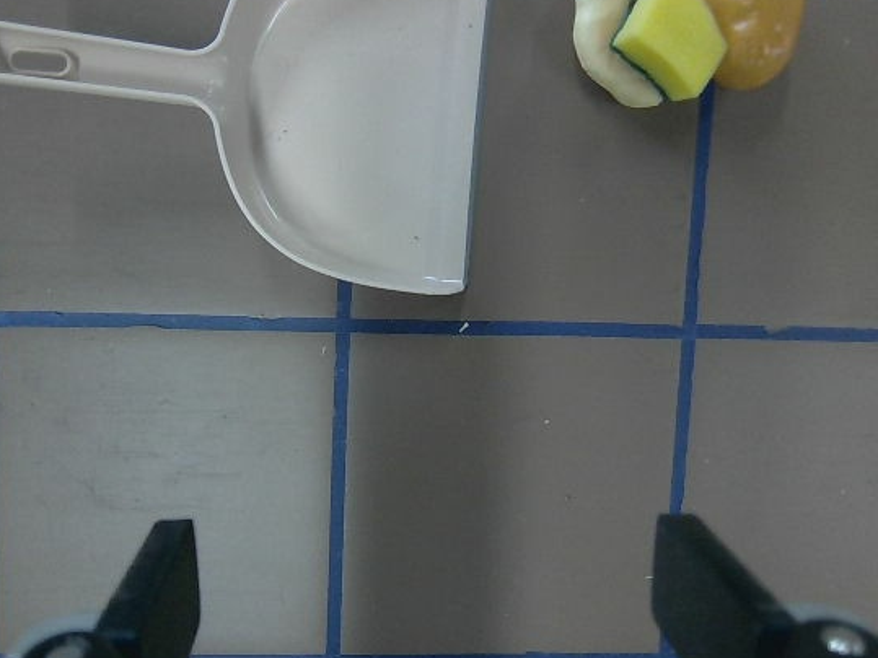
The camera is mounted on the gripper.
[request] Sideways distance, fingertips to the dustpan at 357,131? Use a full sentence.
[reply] Compared with the fingertips, the dustpan at 357,131 sits off to the side by 1.1 in to the left.
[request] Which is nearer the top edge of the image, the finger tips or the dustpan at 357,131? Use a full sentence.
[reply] The dustpan at 357,131 is closer to the top edge than the finger tips.
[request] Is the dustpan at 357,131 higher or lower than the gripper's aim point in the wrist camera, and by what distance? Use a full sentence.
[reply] In the gripper's frame, the dustpan at 357,131 sits relative to its pointing line, up or down, at 4.0 in up.
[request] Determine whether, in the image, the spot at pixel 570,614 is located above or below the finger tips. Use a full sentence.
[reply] In the image, the spot at pixel 570,614 is below the finger tips.
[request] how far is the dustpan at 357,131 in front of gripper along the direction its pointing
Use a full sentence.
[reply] Depth-wise, along the approach, the dustpan at 357,131 lies in front of the fingers by 14.5 in.
